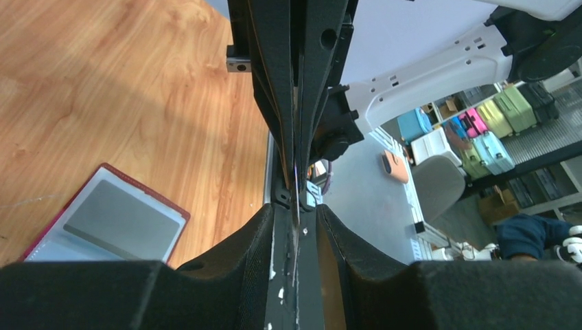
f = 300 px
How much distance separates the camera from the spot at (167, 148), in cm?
Around 35.4 cm.

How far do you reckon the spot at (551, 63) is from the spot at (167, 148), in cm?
Around 45.4 cm.

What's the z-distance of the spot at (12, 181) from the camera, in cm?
Around 23.7 cm.

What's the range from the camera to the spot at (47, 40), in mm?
Around 305 mm.

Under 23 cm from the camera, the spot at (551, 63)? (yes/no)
No.

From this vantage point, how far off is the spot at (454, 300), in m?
Around 0.031 m.

